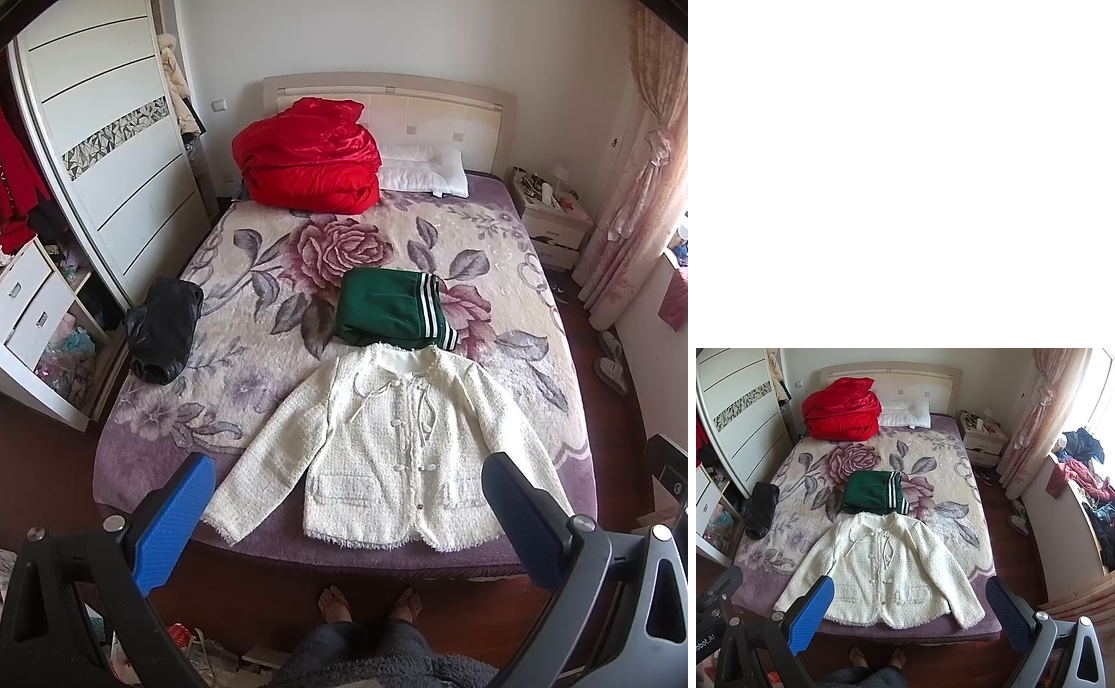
Determine whether the surface at (931, 501) is positioned at a distance of less than 67 inches from the camera.
a: Yes
b: No
a: Yes
How far from the camera would you say the surface at (823, 536) is?
a: 18 inches
b: 37 inches
b: 37 inches
The surface at (917, 649) is how far from the camera?
a: 26 inches
b: 41 inches
b: 41 inches
Distance of the surface at (778, 541) from camera < 22 inches?
a: Yes
b: No
b: No
Guess how far the surface at (893, 579) is from the lens.
a: 16 inches
b: 7 inches
c: 33 inches
c: 33 inches
